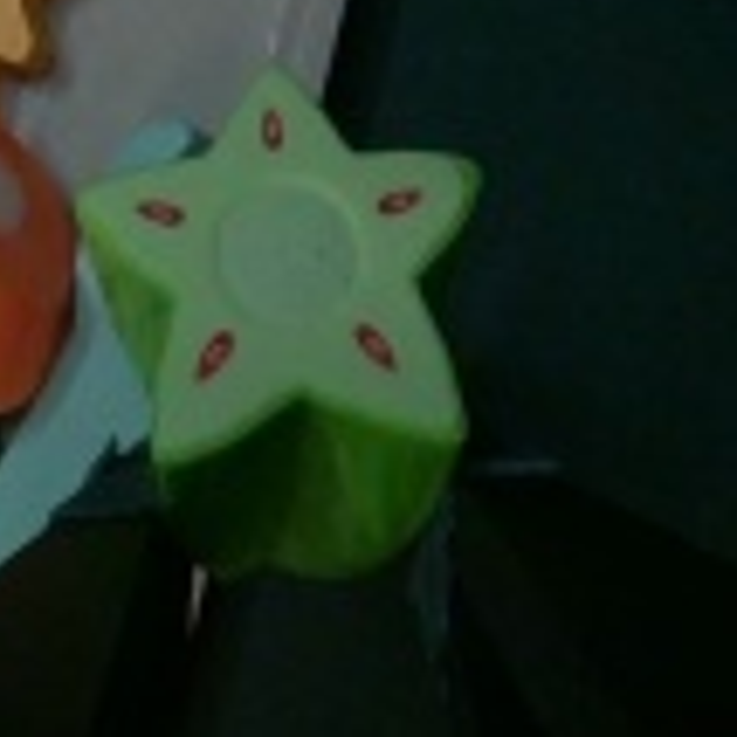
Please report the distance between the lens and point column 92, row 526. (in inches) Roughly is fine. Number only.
4
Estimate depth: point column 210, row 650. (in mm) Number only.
184
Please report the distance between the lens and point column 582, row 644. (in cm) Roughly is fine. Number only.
9
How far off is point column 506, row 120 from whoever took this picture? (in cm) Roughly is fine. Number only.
17
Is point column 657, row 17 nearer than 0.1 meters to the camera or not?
no
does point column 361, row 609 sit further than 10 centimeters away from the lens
yes
